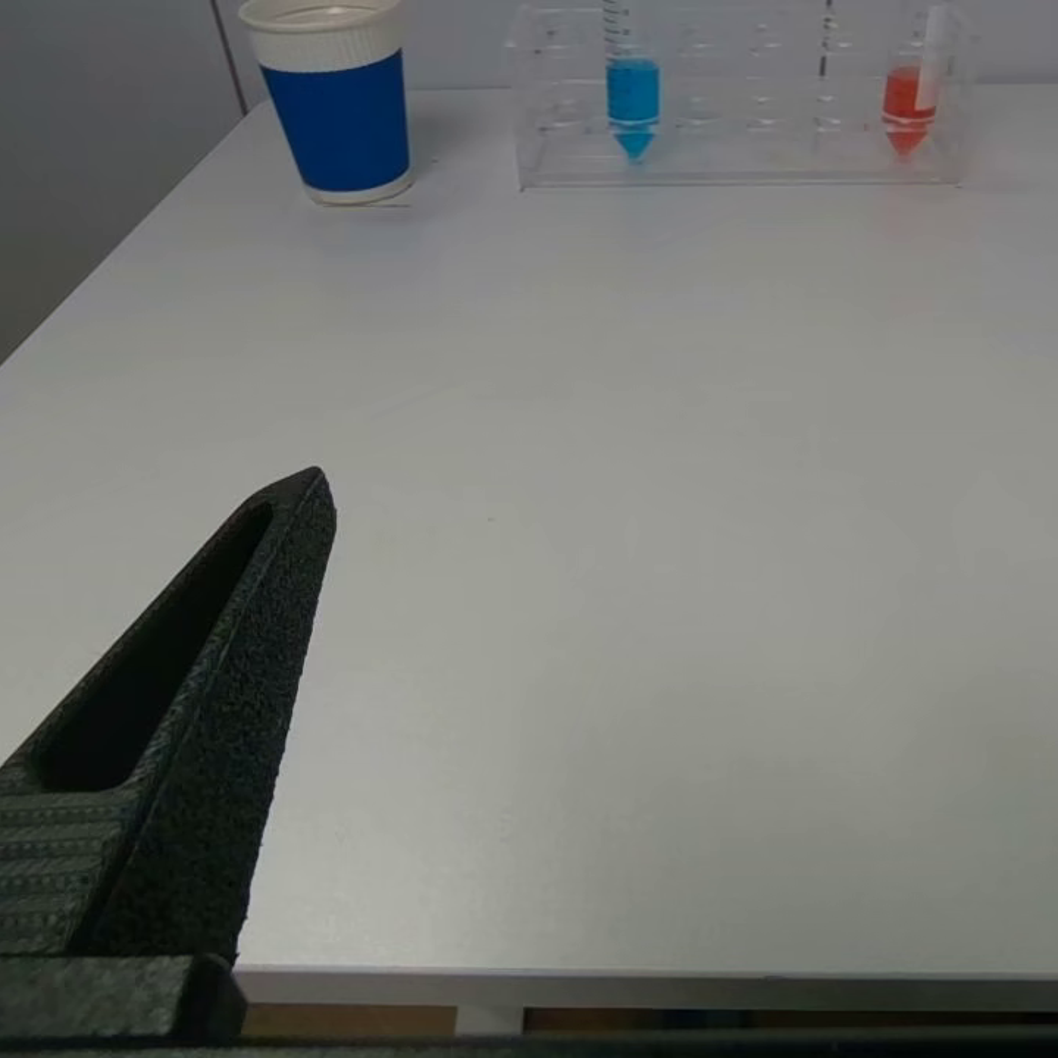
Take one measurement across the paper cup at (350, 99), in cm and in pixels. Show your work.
Actual size ~ 6.5 cm
Endpoints: (273, 104), (405, 96)
Size in pixels = sqrt((405 - 273)**2 + (104 - 96)**2) = 132 px
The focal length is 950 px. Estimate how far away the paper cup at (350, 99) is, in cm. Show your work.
Distance = focal length * actual size / size in pixels = 950 * 6.5 / 132 = 46.8 cm
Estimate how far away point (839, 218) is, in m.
0.48
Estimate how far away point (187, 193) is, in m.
0.52
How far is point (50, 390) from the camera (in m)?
0.38
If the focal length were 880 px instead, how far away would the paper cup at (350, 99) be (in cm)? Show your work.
Distance = focal length * actual size / size in pixels = 880 * 6.5 / 132 = 43.3 cm
